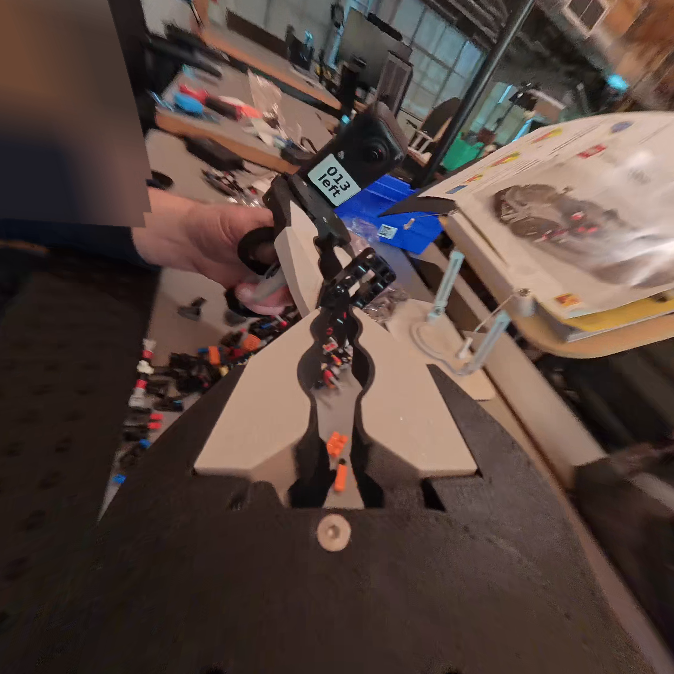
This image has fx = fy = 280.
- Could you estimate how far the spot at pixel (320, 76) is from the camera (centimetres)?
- Approx. 457.0 centimetres.
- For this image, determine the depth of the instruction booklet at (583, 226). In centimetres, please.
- Approx. 31.7 centimetres.
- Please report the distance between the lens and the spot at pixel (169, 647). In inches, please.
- Approx. 1.5 inches.
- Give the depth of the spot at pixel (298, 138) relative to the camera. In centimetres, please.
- Approx. 82.8 centimetres.
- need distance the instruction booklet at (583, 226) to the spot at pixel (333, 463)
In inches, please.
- Approx. 14.8 inches.
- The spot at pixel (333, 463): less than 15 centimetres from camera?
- No.
